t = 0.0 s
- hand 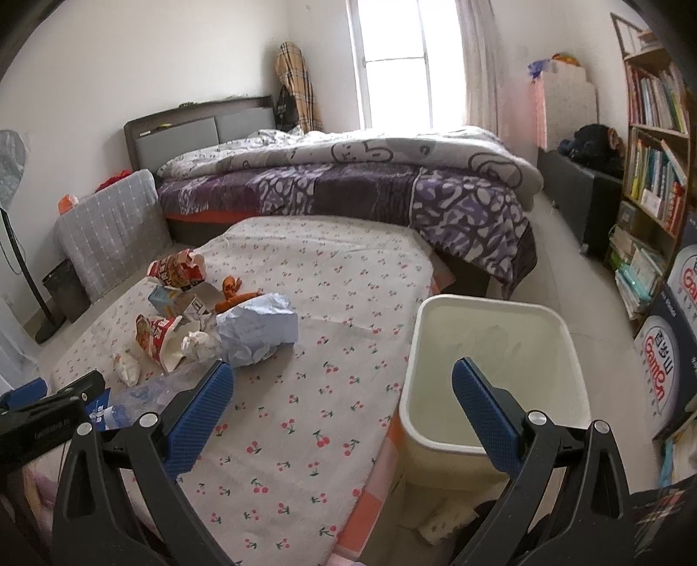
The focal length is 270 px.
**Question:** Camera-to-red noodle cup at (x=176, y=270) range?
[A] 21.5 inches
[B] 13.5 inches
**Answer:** [B] 13.5 inches

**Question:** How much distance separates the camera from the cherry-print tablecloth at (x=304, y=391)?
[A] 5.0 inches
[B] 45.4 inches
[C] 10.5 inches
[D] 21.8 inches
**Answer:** [C] 10.5 inches

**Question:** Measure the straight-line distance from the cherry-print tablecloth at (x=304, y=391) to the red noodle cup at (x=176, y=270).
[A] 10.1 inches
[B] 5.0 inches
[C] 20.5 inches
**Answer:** [A] 10.1 inches

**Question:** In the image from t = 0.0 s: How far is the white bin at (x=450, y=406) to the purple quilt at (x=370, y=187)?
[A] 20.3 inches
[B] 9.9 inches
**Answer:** [A] 20.3 inches

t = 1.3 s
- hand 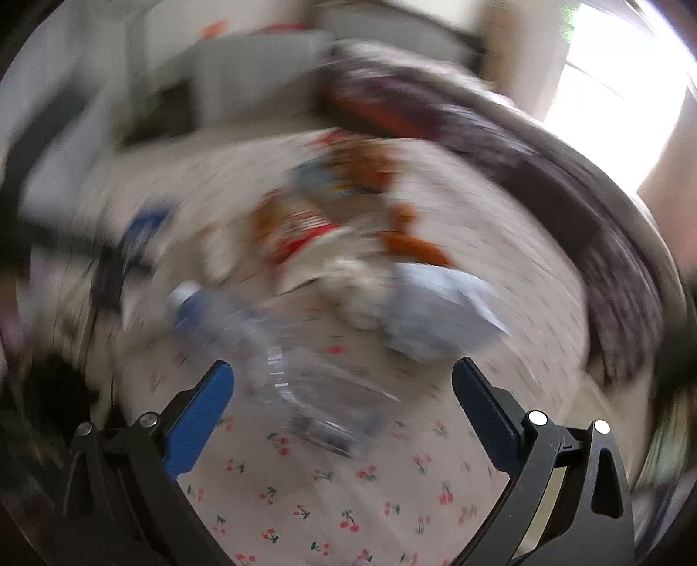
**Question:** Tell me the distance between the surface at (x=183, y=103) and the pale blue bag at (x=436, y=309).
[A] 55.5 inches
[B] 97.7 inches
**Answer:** [A] 55.5 inches

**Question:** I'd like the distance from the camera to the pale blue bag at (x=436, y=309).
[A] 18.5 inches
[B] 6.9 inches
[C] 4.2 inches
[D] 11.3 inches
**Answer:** [B] 6.9 inches

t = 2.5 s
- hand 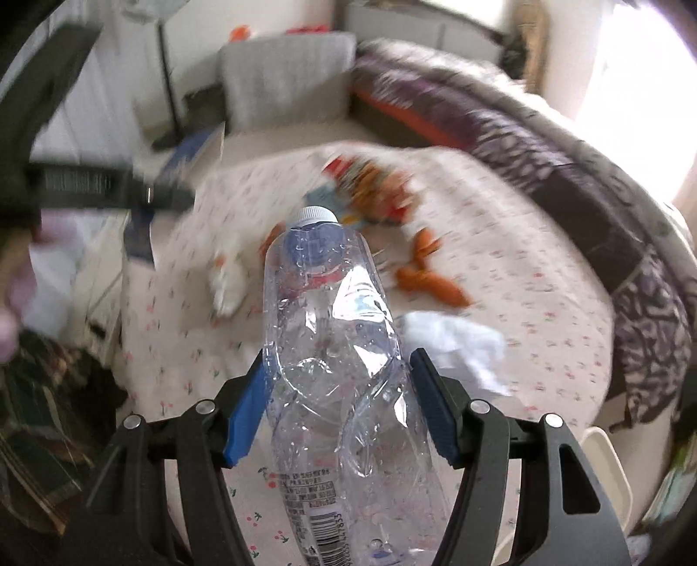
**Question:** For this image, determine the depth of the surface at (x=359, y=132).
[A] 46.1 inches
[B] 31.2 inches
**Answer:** [A] 46.1 inches

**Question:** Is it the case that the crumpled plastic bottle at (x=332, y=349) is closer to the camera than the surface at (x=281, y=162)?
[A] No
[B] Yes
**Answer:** [B] Yes

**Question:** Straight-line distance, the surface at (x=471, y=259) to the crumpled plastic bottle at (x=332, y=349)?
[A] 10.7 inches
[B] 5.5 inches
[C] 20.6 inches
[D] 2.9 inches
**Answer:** [A] 10.7 inches

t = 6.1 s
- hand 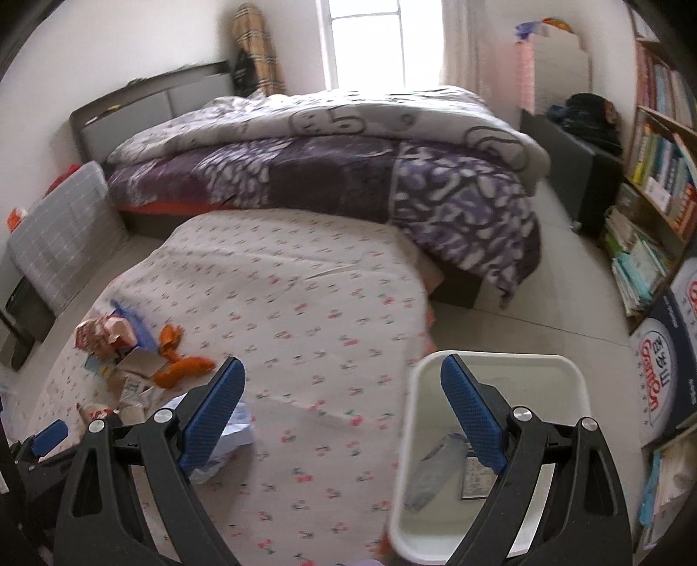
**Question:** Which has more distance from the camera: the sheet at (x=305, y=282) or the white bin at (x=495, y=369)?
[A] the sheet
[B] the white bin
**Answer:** [A] the sheet

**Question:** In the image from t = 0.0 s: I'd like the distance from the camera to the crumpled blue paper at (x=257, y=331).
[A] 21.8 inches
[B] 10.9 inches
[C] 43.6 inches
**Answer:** [B] 10.9 inches

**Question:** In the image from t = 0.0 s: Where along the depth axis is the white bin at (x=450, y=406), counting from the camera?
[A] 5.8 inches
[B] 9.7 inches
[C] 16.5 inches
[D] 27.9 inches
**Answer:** [C] 16.5 inches

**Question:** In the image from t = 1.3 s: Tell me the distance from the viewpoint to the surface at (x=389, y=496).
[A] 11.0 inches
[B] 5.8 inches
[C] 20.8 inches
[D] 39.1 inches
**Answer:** [B] 5.8 inches

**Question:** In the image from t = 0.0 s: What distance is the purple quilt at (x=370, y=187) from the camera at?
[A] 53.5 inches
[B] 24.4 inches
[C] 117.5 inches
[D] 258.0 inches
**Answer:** [B] 24.4 inches

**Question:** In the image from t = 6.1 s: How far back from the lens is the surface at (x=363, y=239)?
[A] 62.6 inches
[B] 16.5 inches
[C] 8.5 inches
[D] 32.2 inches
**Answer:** [B] 16.5 inches

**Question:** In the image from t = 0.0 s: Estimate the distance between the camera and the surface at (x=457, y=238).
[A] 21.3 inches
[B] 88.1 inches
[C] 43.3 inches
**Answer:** [A] 21.3 inches

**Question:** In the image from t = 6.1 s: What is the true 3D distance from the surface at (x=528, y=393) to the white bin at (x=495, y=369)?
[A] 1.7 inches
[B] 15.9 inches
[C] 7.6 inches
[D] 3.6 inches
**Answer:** [D] 3.6 inches

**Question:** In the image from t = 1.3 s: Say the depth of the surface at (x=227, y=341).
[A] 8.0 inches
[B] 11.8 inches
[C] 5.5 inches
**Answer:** [A] 8.0 inches

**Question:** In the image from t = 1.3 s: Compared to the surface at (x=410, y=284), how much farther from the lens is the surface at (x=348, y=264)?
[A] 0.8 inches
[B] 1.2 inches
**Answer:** [B] 1.2 inches

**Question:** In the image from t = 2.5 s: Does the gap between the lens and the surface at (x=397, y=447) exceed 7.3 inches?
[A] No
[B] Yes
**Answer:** [A] No

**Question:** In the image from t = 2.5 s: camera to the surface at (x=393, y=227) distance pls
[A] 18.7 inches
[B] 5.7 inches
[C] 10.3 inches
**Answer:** [C] 10.3 inches

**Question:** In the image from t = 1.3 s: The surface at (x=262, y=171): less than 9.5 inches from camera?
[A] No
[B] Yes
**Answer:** [A] No

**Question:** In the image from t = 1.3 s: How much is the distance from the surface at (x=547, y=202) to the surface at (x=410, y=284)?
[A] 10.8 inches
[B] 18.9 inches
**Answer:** [B] 18.9 inches

